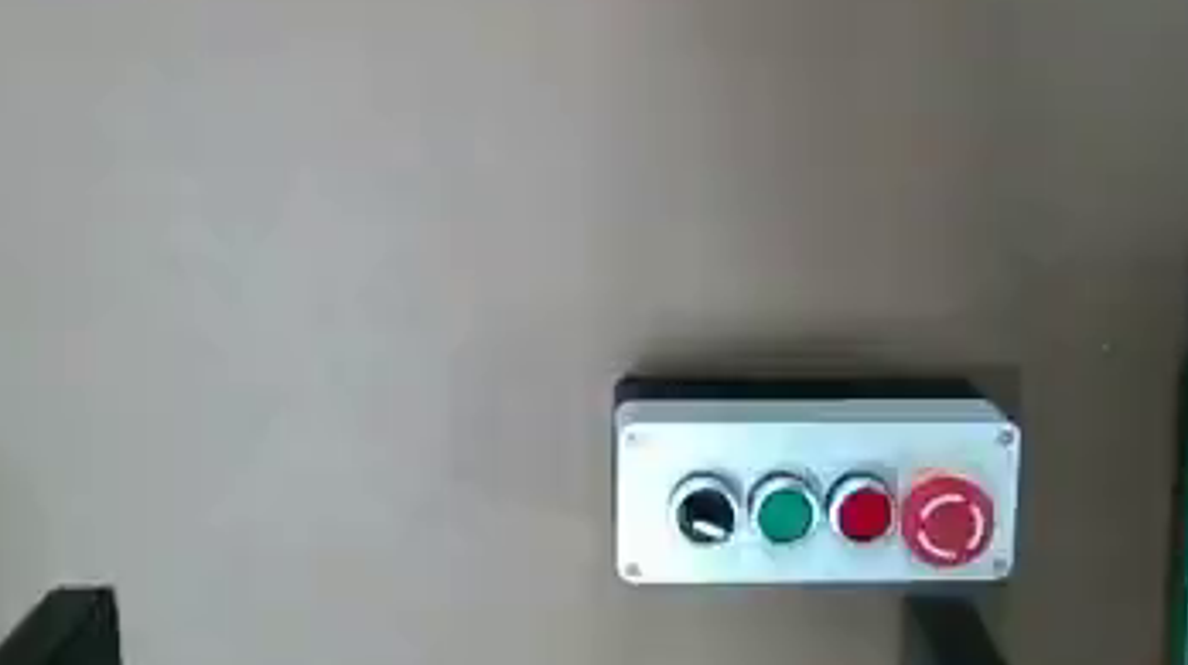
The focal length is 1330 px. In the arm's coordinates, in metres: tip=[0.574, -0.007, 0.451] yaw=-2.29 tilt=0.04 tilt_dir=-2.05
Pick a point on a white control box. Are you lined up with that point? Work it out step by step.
White control box: pixel (739, 489)
Where the gripper would land: (551, 180)
Offset right in the picture ≈ 0.078 m
Offset up in the picture ≈ -0.123 m
Picture right, in the arm's axes = (cos(yaw), sin(yaw)) = (cos(-2.29), sin(-2.29)) = (-0.659, -0.752)
Picture up, in the arm's axes = (-sin(yaw), cos(yaw)) = (0.752, -0.659)
Move = offset right × picture right + offset up × picture up = 0.078 × (-0.659, -0.752) + (-0.123) × (0.752, -0.659) = (-0.144, 0.022) m
Goal = tip + move = (0.574, -0.007) + (-0.144, 0.022) = (0.430, 0.015) m
Distance to move = √((-0.144)² + 0.022²) = 0.146 m
Lined up (within 0.02 m)? 0.146 ≥ 0.02, so no
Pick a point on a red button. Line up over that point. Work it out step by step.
Red button: pixel (950, 509)
Where the gripper would land: (551, 180)
Offset right in the picture ≈ 0.164 m
Offset up in the picture ≈ -0.129 m
Picture right, in the arm's axes = (cos(yaw), sin(yaw)) = (cos(-2.29), sin(-2.29)) = (-0.659, -0.752)
Picture up, in the arm's axes = (-sin(yaw), cos(yaw)) = (0.752, -0.659)
Move = offset right × picture right + offset up × picture up = 0.164 × (-0.659, -0.752) + (-0.129) × (0.752, -0.659) = (-0.205, -0.038) m
Goal = tip + move = (0.574, -0.007) + (-0.205, -0.038) = (0.369, -0.045) m
Distance to move = √((-0.205)² + (-0.038)²) = 0.208 m
Lined up before moving (within 0.02 m)? 0.208 ≥ 0.02, so no
